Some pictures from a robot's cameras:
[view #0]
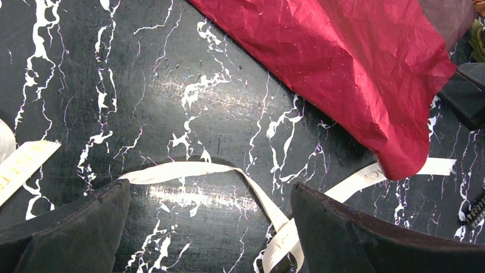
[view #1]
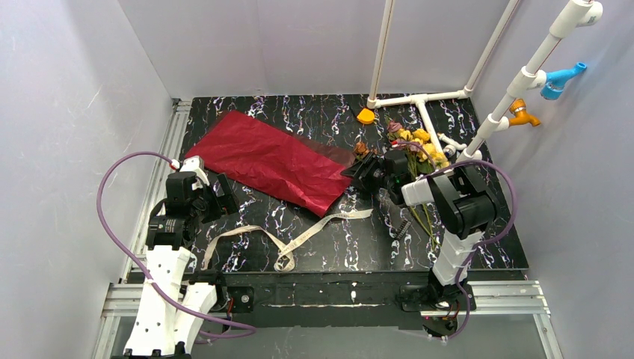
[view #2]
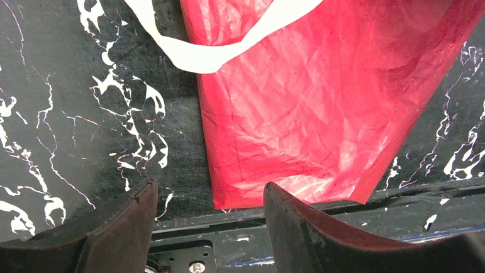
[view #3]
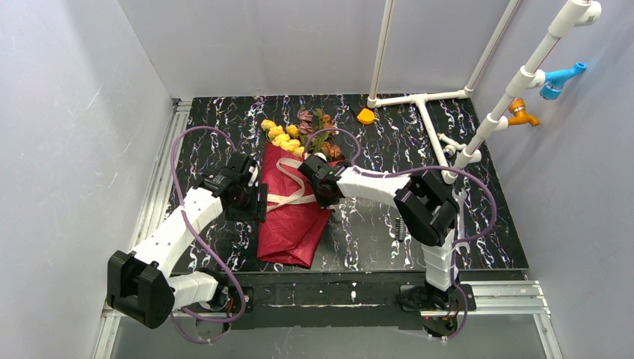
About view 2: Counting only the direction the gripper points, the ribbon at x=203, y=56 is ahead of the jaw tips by 63 millimetres.
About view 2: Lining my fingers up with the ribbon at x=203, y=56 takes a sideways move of 3 millimetres to the left.
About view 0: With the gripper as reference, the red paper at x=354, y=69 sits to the right.
